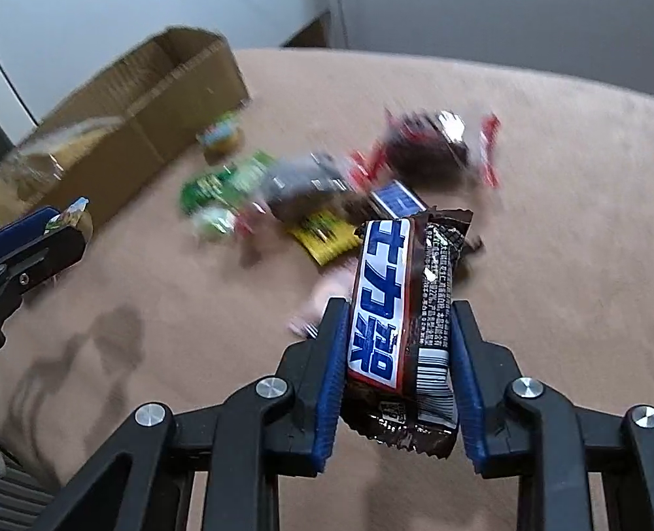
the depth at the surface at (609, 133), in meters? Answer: That's 0.205m.
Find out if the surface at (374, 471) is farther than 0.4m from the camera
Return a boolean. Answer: false
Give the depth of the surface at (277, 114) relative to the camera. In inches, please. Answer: The depth is 12.2in.
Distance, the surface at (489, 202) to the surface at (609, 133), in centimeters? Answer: Estimated: 10.5cm.
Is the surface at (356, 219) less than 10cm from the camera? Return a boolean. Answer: false
